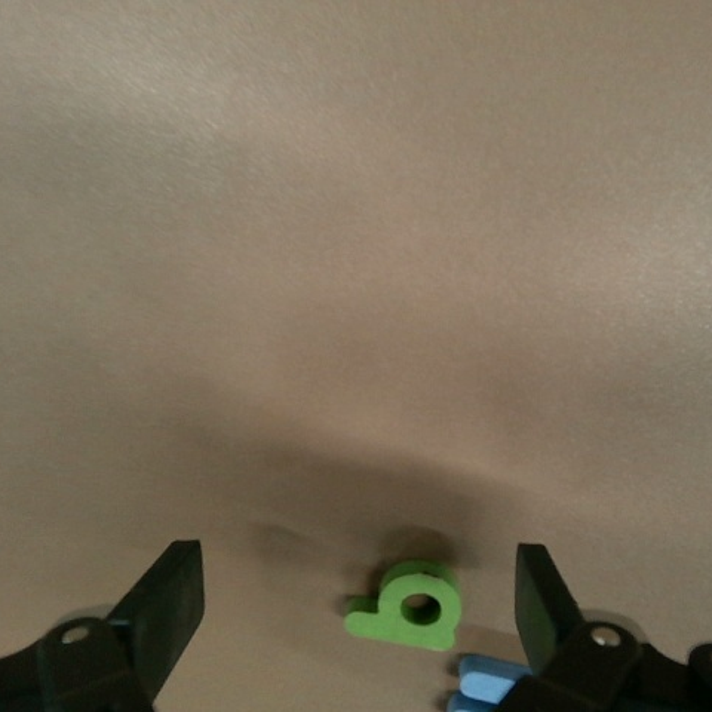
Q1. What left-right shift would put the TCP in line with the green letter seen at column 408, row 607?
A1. Right: 1.4 cm.

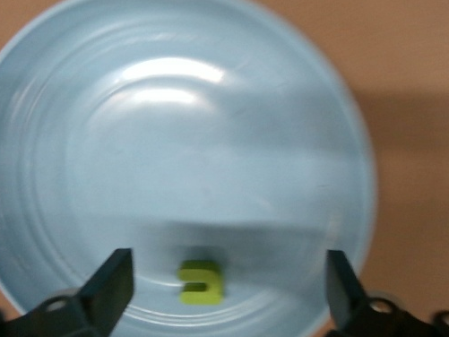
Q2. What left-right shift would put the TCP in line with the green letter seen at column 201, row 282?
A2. Left: 1.7 cm.

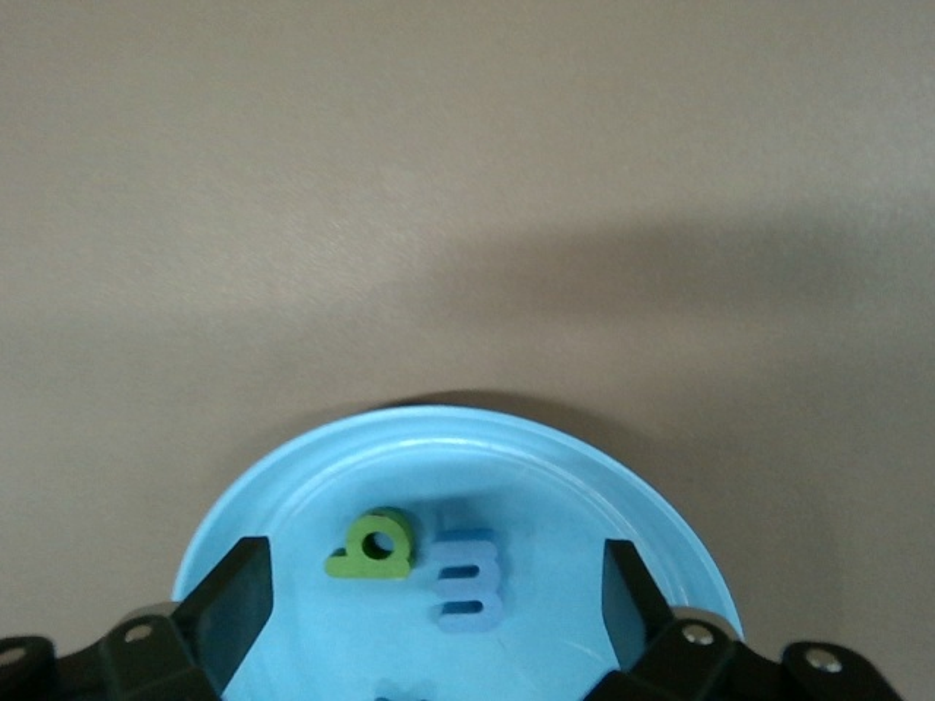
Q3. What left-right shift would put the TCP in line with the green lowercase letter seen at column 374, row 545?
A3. Left: 2.6 cm.

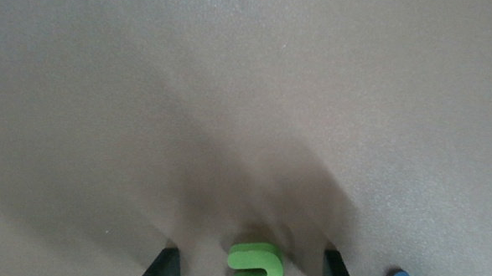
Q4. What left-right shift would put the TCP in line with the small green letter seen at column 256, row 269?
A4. Right: 0.3 cm.

